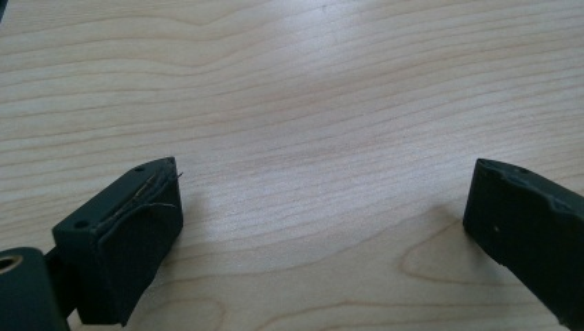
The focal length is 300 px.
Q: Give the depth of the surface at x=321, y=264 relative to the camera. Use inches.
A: 3.6in
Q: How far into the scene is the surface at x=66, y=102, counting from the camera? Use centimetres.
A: 11.8cm
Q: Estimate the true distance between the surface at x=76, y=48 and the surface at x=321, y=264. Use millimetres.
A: 138mm
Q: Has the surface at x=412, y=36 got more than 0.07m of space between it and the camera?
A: yes
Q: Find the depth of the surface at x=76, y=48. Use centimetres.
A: 13.0cm
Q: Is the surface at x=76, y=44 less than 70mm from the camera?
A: no
